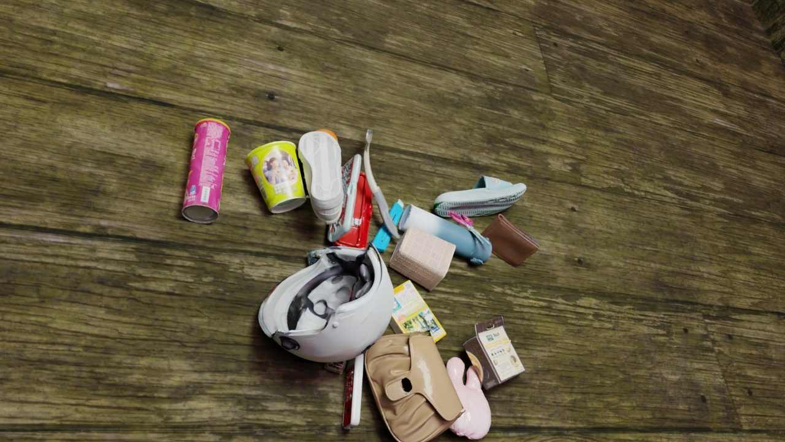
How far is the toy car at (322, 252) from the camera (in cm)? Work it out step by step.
Edges: (307, 264), (342, 246)
Physical size across the line of sight: about 8.0 cm
Size in pixels = sqrt((342 - 307)^2 + (264 - 246)^2) = 39 px
Focal length: about 560 px
Distance from the camera = focal length * physical size / size in pixels = 560 * 8.0 / 39 = 114.9 cm
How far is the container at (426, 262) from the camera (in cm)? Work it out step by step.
Edges: (396, 245), (448, 271)
Physical size across the line of sight: about 12.5 cm
Size in pixels = sqrt((448 - 396)^2 + (271 - 245)^2) = 58 px
Distance from the camera = focal length * physical size / size in pixels = 560 * 12.5 / 58 = 120.7 cm
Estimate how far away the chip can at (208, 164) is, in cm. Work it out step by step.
Edges: (214, 119), (198, 223)
Physical size across the line of sight: about 21.3 cm
Size in pixels = sqrt((214 - 198)^2 + (223 - 119)^2) = 105 px
Distance from the camera = focal length * physical size / size in pixels = 560 * 21.3 / 105 = 113.6 cm
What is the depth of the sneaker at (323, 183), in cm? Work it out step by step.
Edges: (313, 131), (336, 221)
Physical size across the line of sight: about 19.4 cm
Size in pixels = sqrt((336 - 313)^2 + (221 - 131)^2) = 93 px
Distance from the camera = focal length * physical size / size in pixels = 560 * 19.4 / 93 = 116.8 cm
